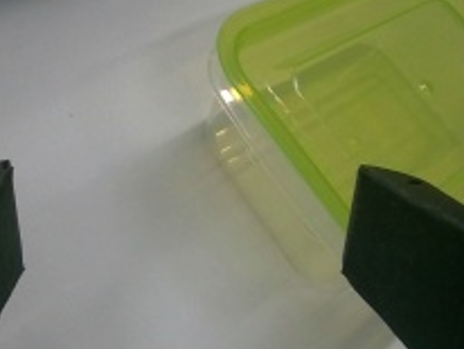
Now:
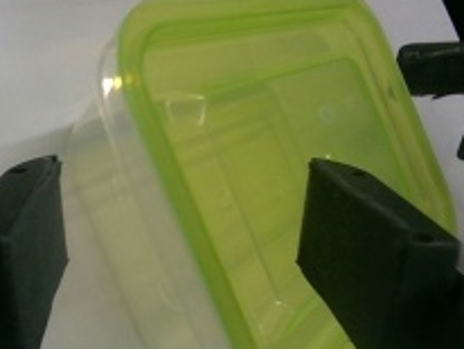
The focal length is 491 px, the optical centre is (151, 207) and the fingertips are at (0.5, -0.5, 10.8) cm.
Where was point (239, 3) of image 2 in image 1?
out of view
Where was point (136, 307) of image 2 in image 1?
[283, 243]
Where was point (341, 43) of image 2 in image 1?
out of view
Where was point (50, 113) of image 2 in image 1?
[189, 114]
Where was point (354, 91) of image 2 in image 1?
[454, 27]
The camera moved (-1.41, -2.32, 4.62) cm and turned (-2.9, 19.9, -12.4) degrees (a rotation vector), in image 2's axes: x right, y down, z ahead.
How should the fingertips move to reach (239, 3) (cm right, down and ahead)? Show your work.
In image 1: out of view, so can't triangulate
Depth ≈ 14.3 cm
Right of the camera = (x − centre x) × depth / focal length = (239 − 151) × 14.3 / 491 = 2.6 cm
Down from the camera = (y − centre y) × depth / focal length = (3 − 207) × 14.3 / 491 = -5.9 cm
Offset = (right, down, depth) − fingertips = (2.6, -5.9, 14.3) − (0.5, -0.5, 10.8) = (2.1, -5.4, 3.5) cm
Between the fingers? no
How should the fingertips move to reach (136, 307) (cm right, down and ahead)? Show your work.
In image 1: (283, 243)
Lens distortion: small
With the camera's turn undone = (283, 243) rotated by (2.9, -19.9, 12.4) degrees = (103, 226)
Shift in y = 226 − 307 = -81 px
Pixels from centre = 226 − 207 = 19 px
Depth = (focal length × move down − pixels from centre × move ahead) / shift = (491 × (-2.32) − 19 × 4.62) / (-81) = (-1139.12 − 87.78) / (-81) = -1226.9 / (-81) = 15.1 cm
Right of the camera = (x − centre x) × depth / focal length = (136 − 151) × 15.1 / 491 = -0.5 cm
Down from the camera = (y − centre y) × depth / focal length = (307 − 207) × 15.1 / 491 = 3.1 cm
Offset = (right, down, depth) − fingertips = (-0.5, 3.1, 15.1) − (0.5, -0.5, 10.8) = (-1.0, 3.6, 4.3) cm
Between the fingers? no
